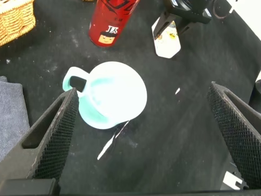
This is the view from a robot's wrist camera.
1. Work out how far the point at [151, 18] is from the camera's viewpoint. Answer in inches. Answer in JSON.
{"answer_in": 17.0}
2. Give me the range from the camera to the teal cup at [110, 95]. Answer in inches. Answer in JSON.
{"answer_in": 8.4}
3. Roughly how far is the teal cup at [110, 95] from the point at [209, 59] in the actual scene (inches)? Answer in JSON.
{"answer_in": 14.9}
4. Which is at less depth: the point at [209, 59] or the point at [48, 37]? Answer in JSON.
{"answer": "point at [48, 37]"}
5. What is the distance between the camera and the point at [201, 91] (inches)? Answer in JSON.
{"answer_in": 16.9}
